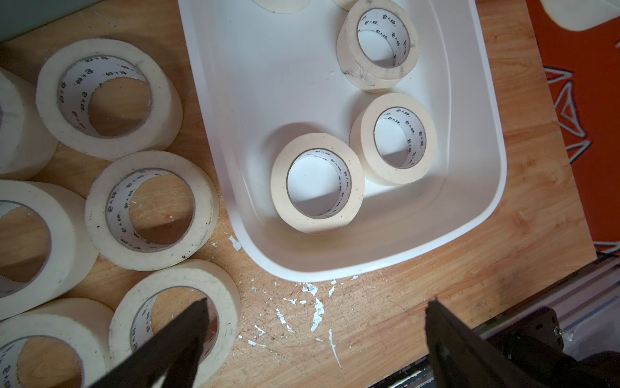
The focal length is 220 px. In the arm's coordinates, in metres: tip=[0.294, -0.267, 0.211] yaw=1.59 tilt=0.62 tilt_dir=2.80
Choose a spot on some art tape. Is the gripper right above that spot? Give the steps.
Art tape: at (126, 248)
Where the gripper would land: (282, 258)
Error right in the image ≈ -0.150 m
Error up in the image ≈ 0.009 m
Image right, in the arm's axes = (cos(yaw), sin(yaw)) = (cos(1.59), sin(1.59)) = (-0.019, 1.000)
Image up, in the arm's axes = (-sin(yaw), cos(yaw)) = (-1.000, -0.019)
Move = error right · image right + error up · image up = -0.150 · (-0.019, 1.000) + 0.009 · (-1.000, -0.019) = (-0.006, -0.150) m
Goal = tip + move = (0.294, -0.267) + (-0.006, -0.150) = (0.288, -0.417) m
Length of the move = √((-0.006)² + (-0.150)²) = 0.150 m
Lined up (within 0.02 m)? 0.150 ≥ 0.02, so no
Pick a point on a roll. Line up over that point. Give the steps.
Roll: at (93, 61)
Where the gripper would land: (282, 258)
Error right in the image ≈ -0.190 m
Error up in the image ≈ 0.186 m
Image right, in the arm's axes = (cos(yaw), sin(yaw)) = (cos(1.59), sin(1.59)) = (-0.019, 1.000)
Image up, in the arm's axes = (-sin(yaw), cos(yaw)) = (-1.000, -0.019)
Move = error right · image right + error up · image up = -0.190 · (-0.019, 1.000) + 0.186 · (-1.000, -0.019) = (-0.182, -0.194) m
Goal = tip + move = (0.294, -0.267) + (-0.182, -0.194) = (0.112, -0.461) m
Length of the move = √((-0.182)² + (-0.194)²) = 0.266 m
Lined up to begin with (within 0.02 m)? 0.266 ≥ 0.02, so no
